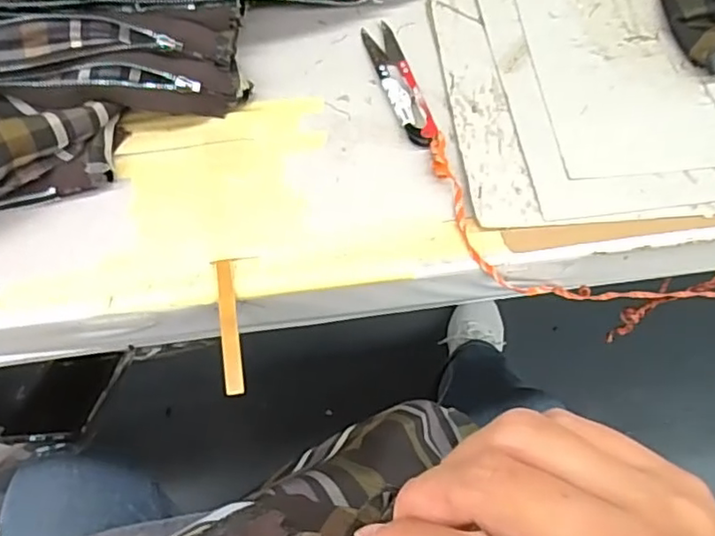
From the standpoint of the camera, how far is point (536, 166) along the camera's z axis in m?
0.398

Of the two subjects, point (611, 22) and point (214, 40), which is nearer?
point (214, 40)

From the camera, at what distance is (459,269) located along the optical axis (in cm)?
37.2

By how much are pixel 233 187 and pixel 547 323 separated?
0.860m

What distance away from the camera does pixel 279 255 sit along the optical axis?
1.220 feet

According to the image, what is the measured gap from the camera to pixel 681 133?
1.352ft

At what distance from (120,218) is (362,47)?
0.199 meters

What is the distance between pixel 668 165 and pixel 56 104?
0.382m

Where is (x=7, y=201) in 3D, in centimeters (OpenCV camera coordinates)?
(-19.9, -3.8, 35.0)

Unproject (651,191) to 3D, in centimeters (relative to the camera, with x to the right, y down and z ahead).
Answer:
(18.4, -4.8, 39.4)

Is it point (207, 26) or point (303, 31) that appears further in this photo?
point (303, 31)

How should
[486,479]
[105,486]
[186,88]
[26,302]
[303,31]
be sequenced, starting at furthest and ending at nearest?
1. [105,486]
2. [303,31]
3. [186,88]
4. [26,302]
5. [486,479]

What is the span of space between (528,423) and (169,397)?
3.153 feet

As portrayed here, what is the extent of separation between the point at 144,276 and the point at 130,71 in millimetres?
125

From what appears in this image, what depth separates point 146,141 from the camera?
0.391m

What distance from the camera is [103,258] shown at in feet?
1.180

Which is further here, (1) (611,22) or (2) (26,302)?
(1) (611,22)

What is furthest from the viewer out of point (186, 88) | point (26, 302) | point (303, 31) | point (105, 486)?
point (105, 486)

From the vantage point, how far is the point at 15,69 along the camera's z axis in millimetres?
360

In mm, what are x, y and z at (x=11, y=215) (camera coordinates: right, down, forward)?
(-205, -31, 365)

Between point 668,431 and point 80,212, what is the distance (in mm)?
1055

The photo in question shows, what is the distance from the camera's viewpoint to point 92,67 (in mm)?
369

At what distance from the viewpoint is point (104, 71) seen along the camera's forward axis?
370mm
